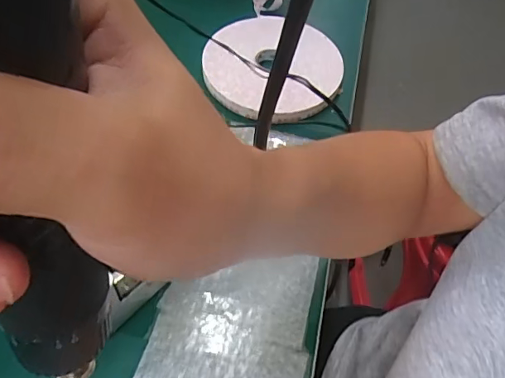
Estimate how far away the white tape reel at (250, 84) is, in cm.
57.2
